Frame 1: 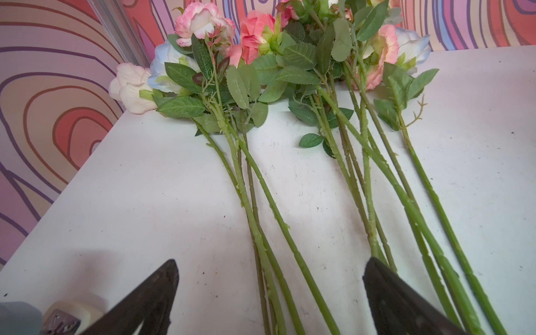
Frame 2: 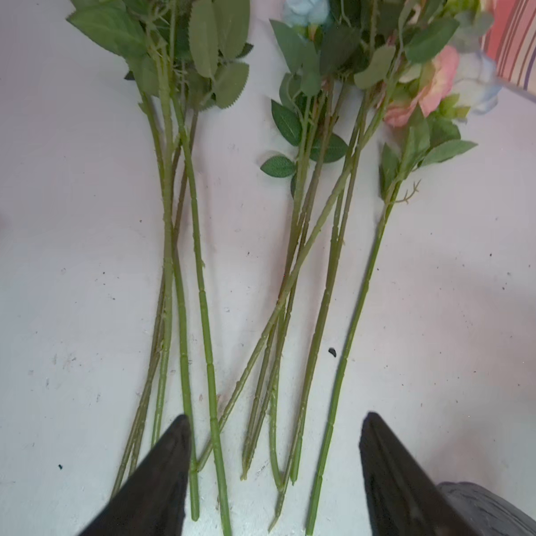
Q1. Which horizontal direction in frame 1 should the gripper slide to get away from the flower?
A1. right

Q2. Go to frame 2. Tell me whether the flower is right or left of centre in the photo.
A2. right

